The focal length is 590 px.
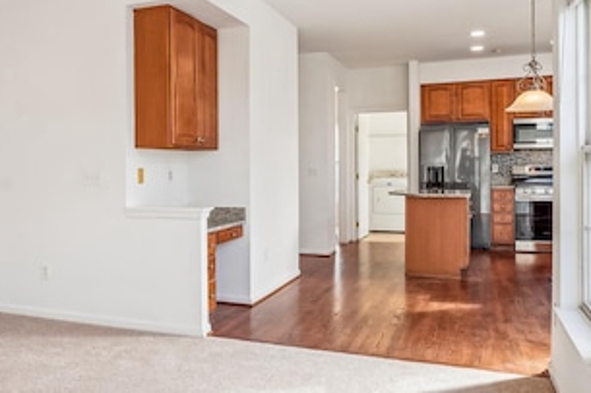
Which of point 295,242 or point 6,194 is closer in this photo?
point 6,194

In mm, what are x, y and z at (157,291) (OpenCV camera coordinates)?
(-999, 680, 4178)

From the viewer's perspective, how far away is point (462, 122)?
341 inches

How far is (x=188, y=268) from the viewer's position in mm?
4108

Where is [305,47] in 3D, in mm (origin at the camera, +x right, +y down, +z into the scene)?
(80, -1881, 7535)

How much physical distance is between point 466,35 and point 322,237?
2966mm

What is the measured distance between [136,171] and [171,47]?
965mm

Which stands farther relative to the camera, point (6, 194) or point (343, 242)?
point (343, 242)

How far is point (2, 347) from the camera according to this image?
11.9 feet

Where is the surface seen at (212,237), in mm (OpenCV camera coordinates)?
(-638, 300, 4388)

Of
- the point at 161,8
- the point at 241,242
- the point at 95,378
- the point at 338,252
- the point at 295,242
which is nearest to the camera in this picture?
the point at 95,378

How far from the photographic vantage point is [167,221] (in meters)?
4.15

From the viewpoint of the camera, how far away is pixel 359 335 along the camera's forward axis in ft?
13.9

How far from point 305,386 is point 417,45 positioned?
5568 millimetres

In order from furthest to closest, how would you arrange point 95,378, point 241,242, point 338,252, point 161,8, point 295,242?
1. point 338,252
2. point 295,242
3. point 241,242
4. point 161,8
5. point 95,378

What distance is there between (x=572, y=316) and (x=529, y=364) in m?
0.72

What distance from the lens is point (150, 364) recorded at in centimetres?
345

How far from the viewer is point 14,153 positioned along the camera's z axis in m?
4.46

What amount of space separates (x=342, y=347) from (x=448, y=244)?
289 cm

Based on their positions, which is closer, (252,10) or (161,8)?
(161,8)

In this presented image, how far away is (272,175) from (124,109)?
182 centimetres

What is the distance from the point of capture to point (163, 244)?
4160 mm

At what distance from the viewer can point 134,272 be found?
13.8ft
